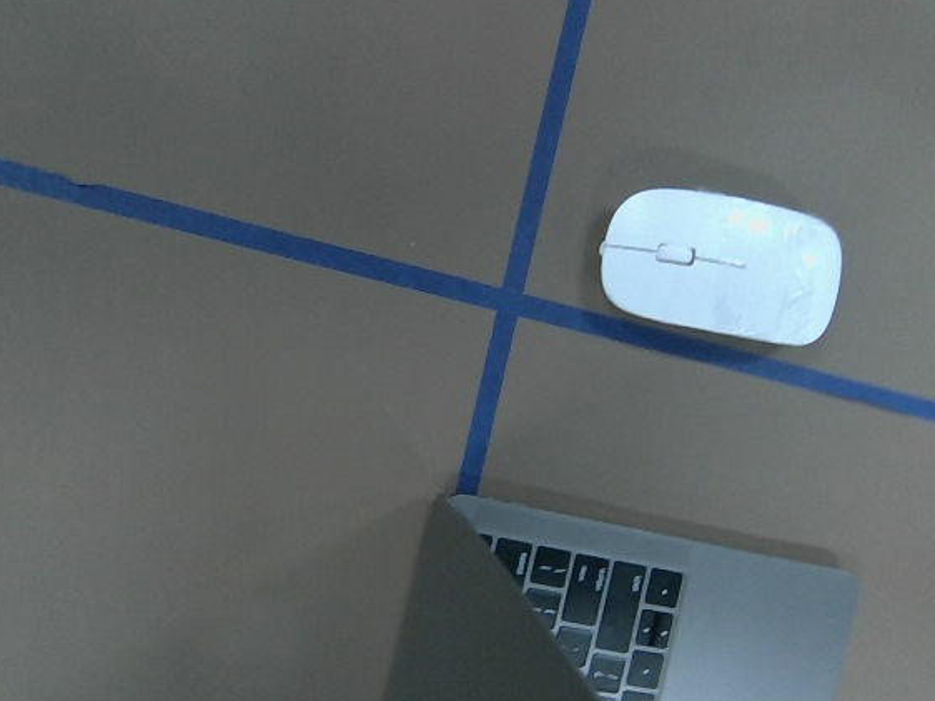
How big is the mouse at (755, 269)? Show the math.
Physical size ≈ 11.1 cm
Endpoints: (602, 241), (839, 285)
Size in pixels = sqrt((839 - 602)^2 + (285 - 241)^2) = 241 px
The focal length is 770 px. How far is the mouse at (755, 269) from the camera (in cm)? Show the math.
Depth = focal length * physical size / size in pixels = 770 * 11.1 / 241 = 35.5 cm
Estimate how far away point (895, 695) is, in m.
0.387
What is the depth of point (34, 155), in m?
0.296
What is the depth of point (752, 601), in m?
0.357
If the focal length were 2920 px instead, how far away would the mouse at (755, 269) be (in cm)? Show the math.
Depth = focal length * physical size / size in pixels = 2920 * 11.1 / 241 = 134.5 cm
